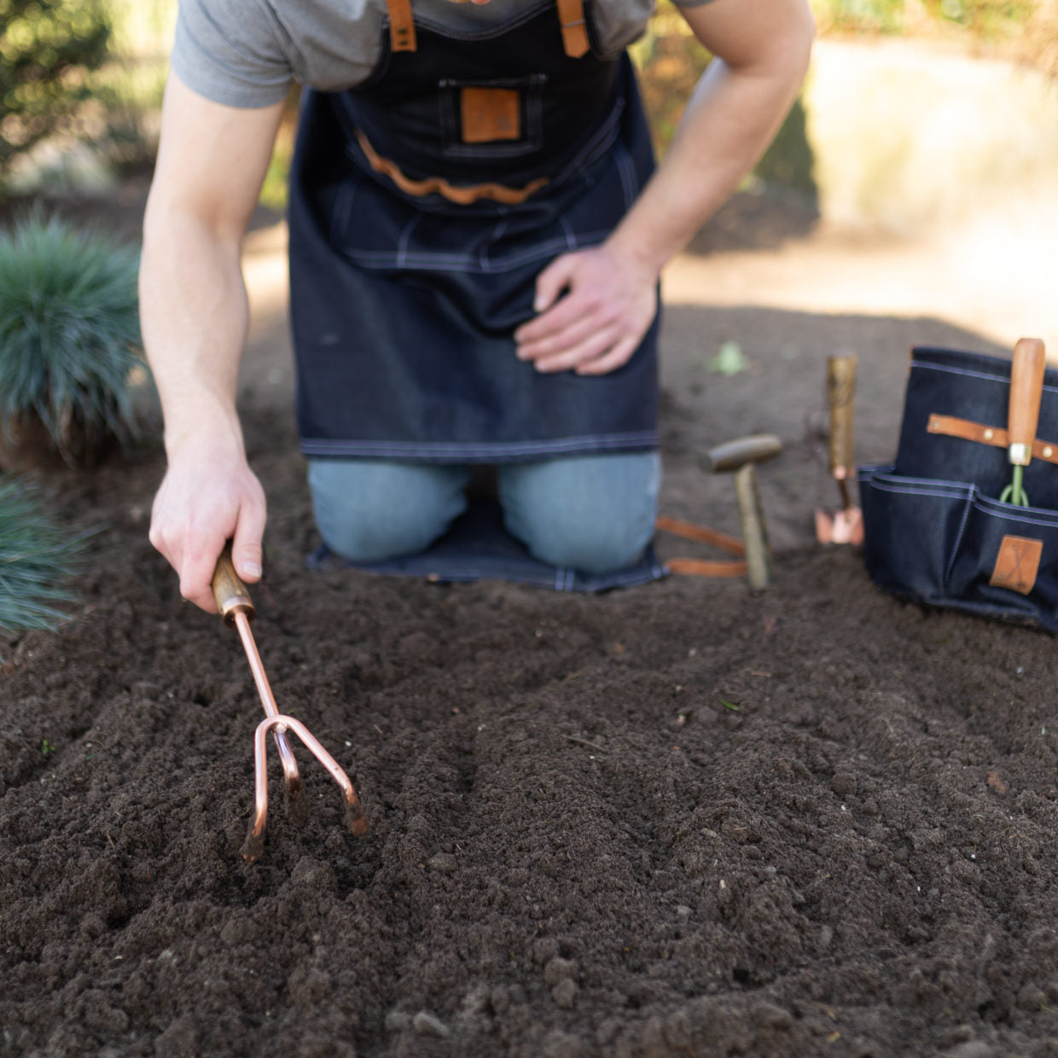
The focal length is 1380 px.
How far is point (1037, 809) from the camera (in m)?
1.110
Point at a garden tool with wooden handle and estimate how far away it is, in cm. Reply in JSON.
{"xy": [272, 723], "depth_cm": 102.8}
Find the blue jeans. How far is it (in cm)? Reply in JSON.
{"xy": [528, 499], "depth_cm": 153.3}
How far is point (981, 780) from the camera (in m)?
1.137
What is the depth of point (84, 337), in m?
1.538
